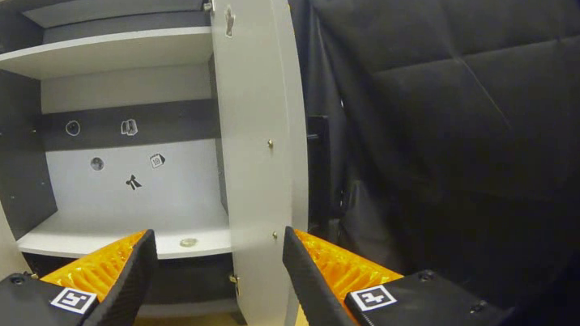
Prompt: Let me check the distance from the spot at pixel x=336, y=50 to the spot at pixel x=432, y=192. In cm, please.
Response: 72.1 centimeters

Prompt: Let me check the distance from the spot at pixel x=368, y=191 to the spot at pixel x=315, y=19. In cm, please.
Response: 88.2 centimeters

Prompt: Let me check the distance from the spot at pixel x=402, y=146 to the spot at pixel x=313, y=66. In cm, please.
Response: 53.3 centimeters

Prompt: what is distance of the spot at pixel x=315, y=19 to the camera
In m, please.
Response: 1.021 meters

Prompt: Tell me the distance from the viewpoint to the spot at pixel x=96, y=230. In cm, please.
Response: 44.9 centimeters

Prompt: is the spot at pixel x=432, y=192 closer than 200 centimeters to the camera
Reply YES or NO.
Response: YES

